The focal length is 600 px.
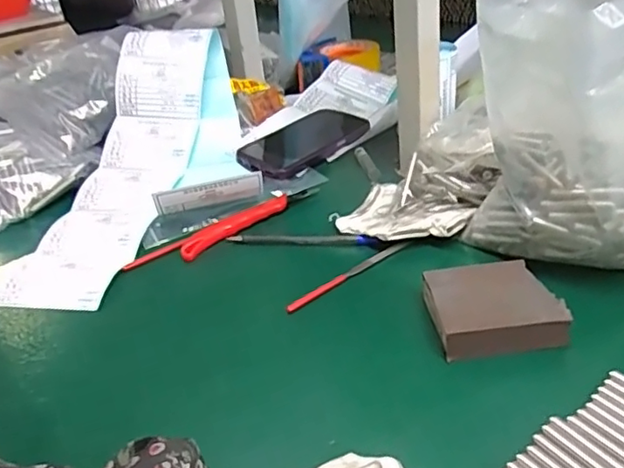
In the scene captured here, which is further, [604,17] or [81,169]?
[81,169]

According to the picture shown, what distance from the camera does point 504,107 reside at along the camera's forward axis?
0.449 meters

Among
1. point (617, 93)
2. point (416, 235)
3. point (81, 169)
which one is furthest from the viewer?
point (81, 169)

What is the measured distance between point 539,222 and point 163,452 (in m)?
0.305

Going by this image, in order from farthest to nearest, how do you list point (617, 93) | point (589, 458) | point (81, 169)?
point (81, 169), point (617, 93), point (589, 458)

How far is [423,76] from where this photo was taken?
57.7cm

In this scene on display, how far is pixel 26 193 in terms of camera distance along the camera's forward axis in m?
0.642

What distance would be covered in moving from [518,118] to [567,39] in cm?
10.6

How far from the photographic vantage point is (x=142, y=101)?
69.6 cm

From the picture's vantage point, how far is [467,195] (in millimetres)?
531

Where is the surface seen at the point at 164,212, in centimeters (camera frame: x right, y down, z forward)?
(-14.0, -2.1, 56.4)

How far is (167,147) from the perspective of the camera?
679 mm

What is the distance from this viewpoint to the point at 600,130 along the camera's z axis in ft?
1.239

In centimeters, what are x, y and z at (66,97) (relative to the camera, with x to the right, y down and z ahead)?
(-29.6, -16.5, 71.1)

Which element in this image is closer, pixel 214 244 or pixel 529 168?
pixel 529 168

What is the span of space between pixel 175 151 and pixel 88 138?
118mm

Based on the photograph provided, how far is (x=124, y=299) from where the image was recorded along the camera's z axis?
1.764ft

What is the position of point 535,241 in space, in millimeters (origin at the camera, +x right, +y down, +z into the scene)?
(171, 5, 457)

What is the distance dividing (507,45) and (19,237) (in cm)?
53.0

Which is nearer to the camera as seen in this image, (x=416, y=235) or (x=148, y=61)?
(x=416, y=235)

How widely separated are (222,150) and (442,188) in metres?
0.269

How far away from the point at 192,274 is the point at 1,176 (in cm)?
27.0

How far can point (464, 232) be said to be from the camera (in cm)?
51.6
